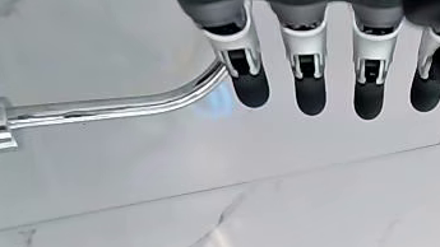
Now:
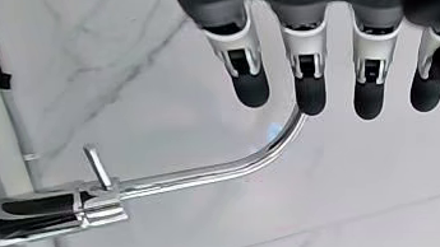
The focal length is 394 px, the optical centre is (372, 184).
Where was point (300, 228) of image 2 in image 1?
[235, 179]
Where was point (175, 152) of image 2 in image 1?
[86, 82]
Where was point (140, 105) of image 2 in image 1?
[43, 22]
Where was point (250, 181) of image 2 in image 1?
[178, 123]
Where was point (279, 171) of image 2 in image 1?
[212, 114]
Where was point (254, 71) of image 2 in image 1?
on the gripper
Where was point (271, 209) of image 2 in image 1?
[201, 156]
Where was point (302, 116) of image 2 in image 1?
hidden
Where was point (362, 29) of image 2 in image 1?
on the gripper
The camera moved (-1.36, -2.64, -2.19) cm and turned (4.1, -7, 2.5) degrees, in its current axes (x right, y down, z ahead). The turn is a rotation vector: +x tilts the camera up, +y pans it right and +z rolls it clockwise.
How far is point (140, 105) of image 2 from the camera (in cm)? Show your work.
In image 1: (43, 22)
Lens distortion: small
Without the rotation = (43, 22) rotated by (-4.1, 7, -2.5) degrees = (119, 78)
Disparity in y = 78 - 105 = -27 px
Pixels from centre = 78 - 184 = -106 px
Depth = (focal length * move down - pixels from centre * move ahead) / disparity = (394 * (-2.64) - (-106) * (-2.19)) / (-27) = (-1040.16 - 232.14) / (-27) = -1272.3 / (-27) = 47.1 cm
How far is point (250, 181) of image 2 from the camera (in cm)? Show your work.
In image 1: (178, 123)
Lens distortion: small
Without the rotation = (178, 123) rotated by (-4.1, 7, -2.5) degrees = (234, 161)
Disparity in y = 161 - 181 = -20 px
Pixels from centre = 161 - 184 = -23 px
Depth = (focal length * move down - pixels from centre * move ahead) / disparity = (394 * (-2.64) - (-23) * (-2.19)) / (-20) = (-1040.16 - 50.37) / (-20) = -1090.53 / (-20) = 54.5 cm
